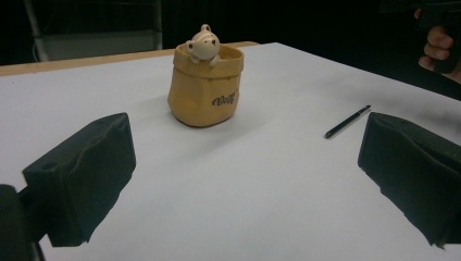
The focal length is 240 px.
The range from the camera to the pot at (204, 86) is 0.244m.
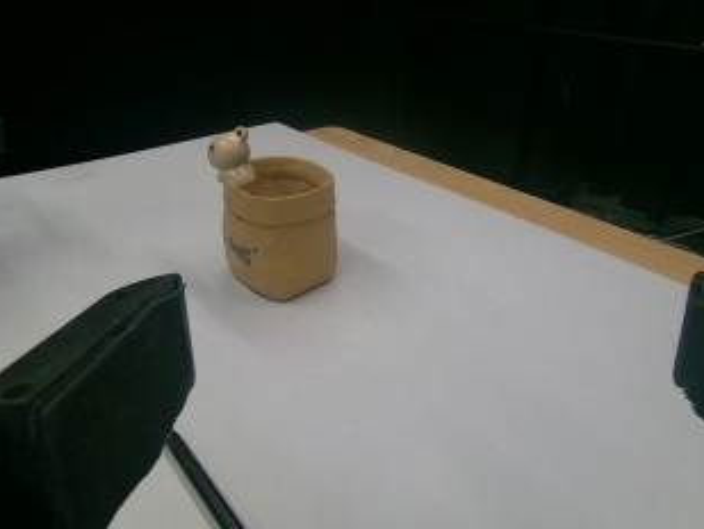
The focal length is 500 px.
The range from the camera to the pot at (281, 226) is 0.312m.
